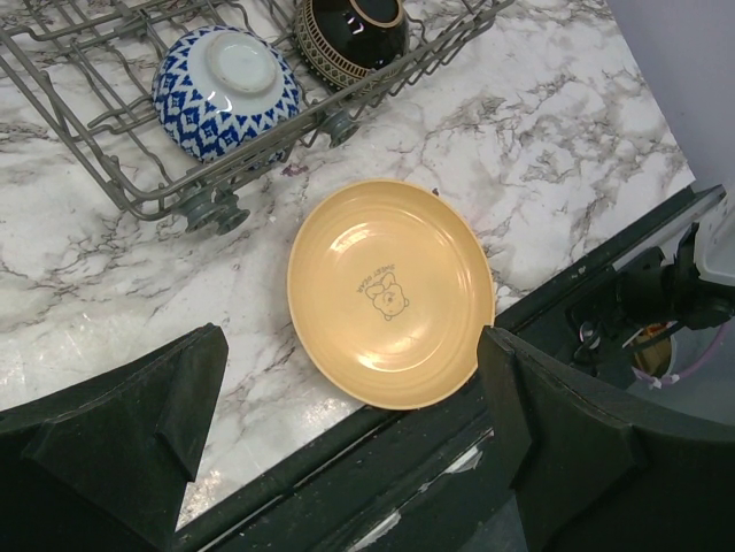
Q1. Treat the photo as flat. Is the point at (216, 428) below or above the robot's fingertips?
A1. below

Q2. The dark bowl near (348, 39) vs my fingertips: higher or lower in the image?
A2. higher

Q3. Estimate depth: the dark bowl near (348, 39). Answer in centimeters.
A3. 38.1

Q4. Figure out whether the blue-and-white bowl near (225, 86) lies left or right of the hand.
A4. left

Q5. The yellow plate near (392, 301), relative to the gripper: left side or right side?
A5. right

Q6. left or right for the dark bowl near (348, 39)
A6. left

